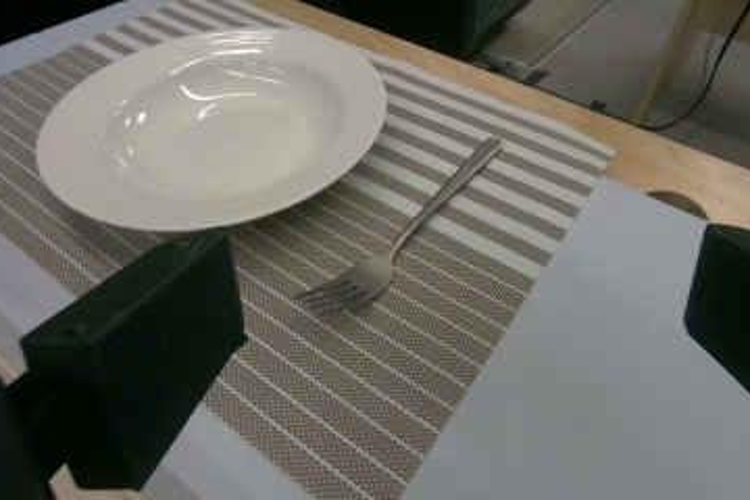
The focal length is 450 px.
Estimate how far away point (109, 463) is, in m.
0.06
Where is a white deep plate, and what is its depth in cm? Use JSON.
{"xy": [213, 123], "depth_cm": 32.9}
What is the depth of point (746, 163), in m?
1.42
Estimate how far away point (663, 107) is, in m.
1.58
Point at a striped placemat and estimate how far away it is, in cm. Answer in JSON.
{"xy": [407, 355], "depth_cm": 22.8}
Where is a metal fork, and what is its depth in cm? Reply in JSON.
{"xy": [401, 234], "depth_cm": 27.2}
